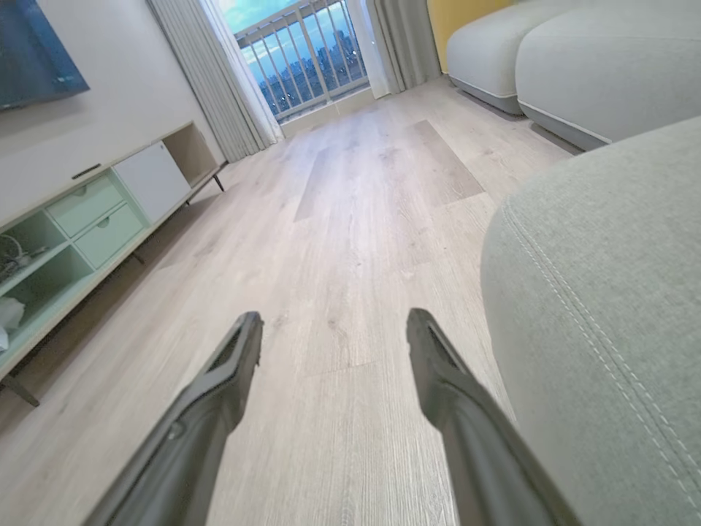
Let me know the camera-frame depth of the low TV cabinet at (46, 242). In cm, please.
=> 127.8
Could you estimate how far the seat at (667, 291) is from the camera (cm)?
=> 20.0
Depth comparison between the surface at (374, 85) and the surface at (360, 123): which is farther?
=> surface at (374, 85)
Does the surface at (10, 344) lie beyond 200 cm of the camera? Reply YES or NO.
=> NO
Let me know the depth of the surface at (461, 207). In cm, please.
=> 111.5
